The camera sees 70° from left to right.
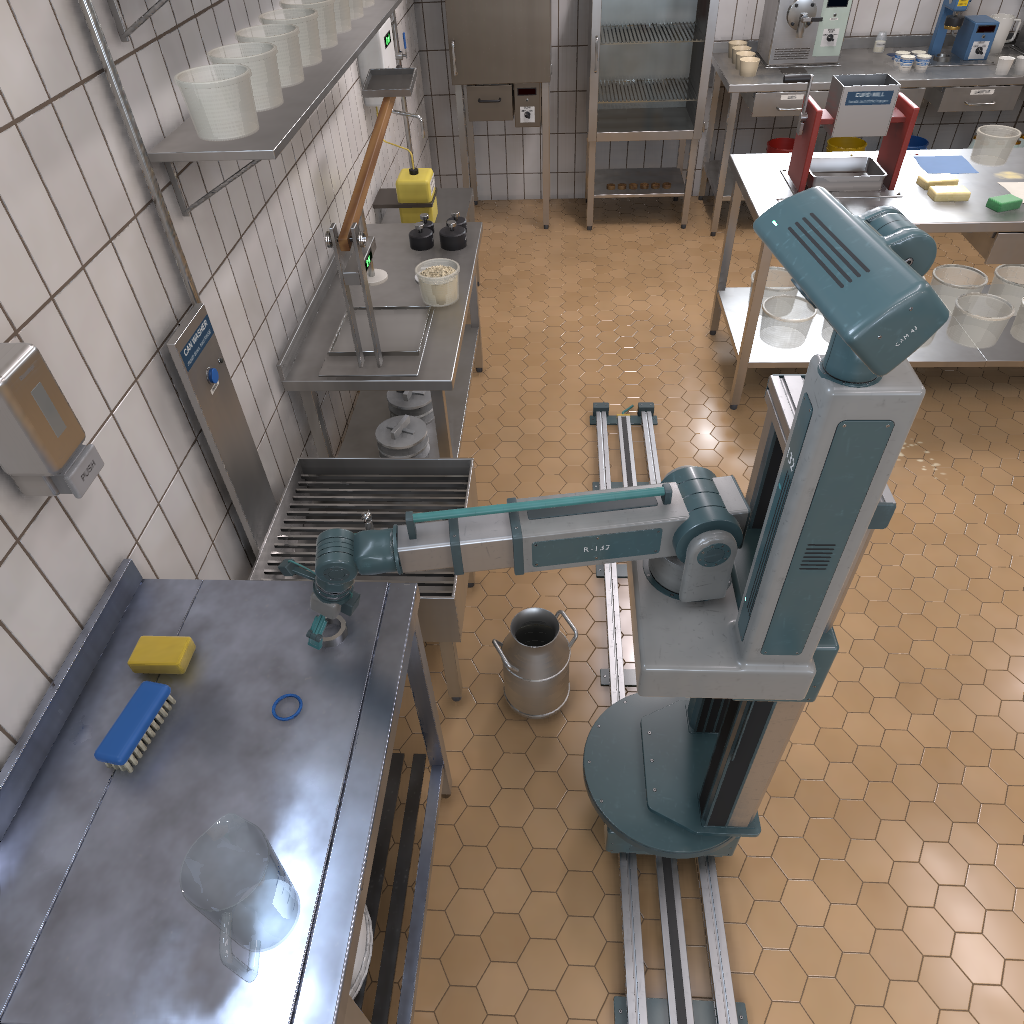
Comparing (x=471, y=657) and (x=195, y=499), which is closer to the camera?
(x=195, y=499)

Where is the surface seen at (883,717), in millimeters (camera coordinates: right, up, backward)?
(1111, -614, -2185)

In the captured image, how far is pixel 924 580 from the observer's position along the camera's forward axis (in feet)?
8.373

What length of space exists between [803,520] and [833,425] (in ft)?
0.506

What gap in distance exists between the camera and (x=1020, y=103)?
4.565 meters

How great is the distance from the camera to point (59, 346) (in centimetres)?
129.4

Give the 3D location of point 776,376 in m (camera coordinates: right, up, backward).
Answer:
(0.441, 0.226, -1.217)

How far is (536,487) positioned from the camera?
9.762 ft

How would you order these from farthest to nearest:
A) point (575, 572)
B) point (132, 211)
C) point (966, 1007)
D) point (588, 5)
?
1. point (588, 5)
2. point (575, 572)
3. point (966, 1007)
4. point (132, 211)

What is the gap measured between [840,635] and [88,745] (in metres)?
2.139

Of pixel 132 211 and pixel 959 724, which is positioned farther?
pixel 959 724

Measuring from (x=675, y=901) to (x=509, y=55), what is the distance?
164.05 inches

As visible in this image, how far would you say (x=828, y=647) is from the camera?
1188mm

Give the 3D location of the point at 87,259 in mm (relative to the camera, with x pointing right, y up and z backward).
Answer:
(-795, 473, -1369)

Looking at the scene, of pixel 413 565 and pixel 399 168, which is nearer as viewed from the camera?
pixel 413 565

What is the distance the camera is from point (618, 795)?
1801mm

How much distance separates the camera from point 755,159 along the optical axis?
10.330 ft

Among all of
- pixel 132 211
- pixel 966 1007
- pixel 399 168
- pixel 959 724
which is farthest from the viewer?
pixel 399 168

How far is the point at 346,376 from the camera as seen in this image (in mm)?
2311

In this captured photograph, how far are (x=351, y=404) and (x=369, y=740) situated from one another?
2.105 meters

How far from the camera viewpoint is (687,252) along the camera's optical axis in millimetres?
4442

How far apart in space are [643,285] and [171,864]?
3780mm

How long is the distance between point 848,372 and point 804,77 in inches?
95.86
